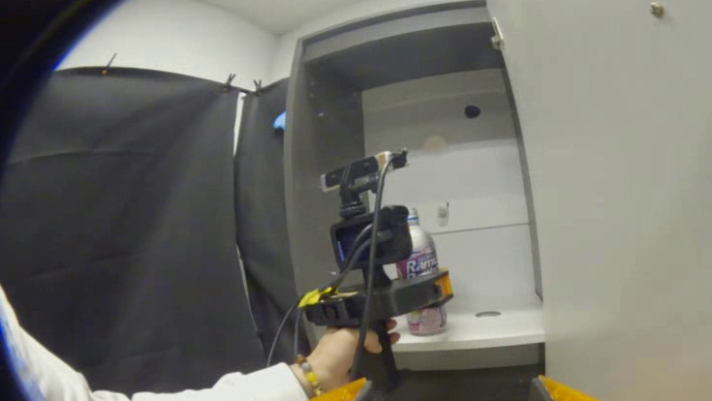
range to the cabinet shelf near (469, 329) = 16.1 inches
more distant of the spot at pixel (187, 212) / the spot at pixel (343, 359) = the spot at pixel (187, 212)
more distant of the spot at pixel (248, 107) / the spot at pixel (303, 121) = the spot at pixel (248, 107)
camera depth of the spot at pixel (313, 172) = 22.6 inches
